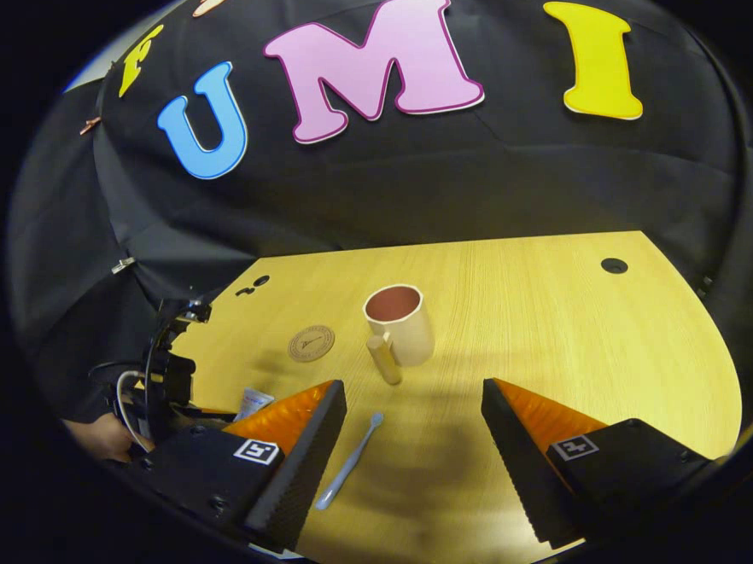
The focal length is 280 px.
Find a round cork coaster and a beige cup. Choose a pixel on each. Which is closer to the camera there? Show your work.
Round cork coaster: pixel (311, 343), depth ≈ 43.9 cm
Beige cup: pixel (394, 311), depth ≈ 37.9 cm
Comparison: 37.9 < 43.9
Closer: beige cup
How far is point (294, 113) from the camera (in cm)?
41.6
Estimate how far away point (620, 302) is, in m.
0.34
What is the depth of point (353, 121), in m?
0.43
